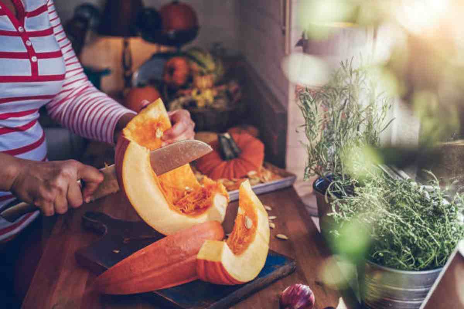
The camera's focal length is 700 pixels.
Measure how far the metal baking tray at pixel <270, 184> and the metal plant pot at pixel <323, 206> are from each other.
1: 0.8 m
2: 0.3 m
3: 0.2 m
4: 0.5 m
2
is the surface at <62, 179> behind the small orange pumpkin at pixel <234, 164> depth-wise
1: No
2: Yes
1
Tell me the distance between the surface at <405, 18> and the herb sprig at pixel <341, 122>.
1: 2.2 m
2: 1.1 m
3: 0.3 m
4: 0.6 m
3
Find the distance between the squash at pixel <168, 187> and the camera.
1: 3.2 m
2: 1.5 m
2
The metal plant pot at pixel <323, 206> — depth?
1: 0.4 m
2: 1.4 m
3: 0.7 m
2
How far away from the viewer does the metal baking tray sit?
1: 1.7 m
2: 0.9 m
1
